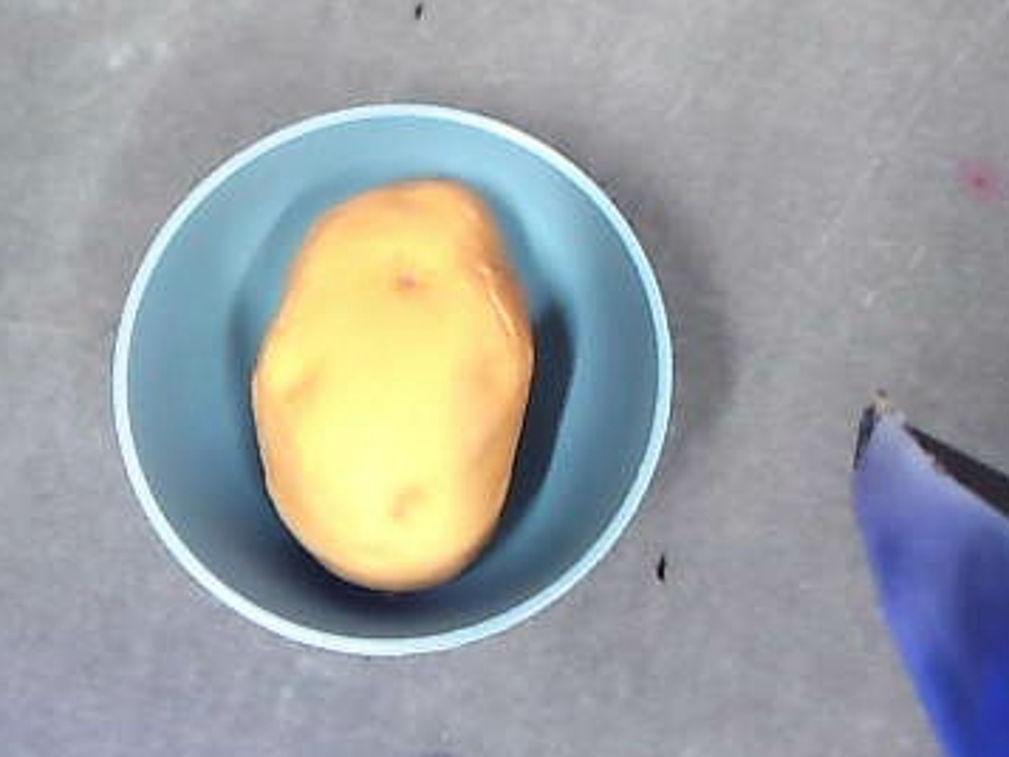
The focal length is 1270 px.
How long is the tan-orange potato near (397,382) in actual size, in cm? 8.9 cm
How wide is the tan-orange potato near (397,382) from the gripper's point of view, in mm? 58 mm
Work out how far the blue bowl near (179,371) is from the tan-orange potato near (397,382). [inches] 2.0 in
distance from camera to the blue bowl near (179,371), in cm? 27.8 cm
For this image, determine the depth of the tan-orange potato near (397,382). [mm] 264 mm
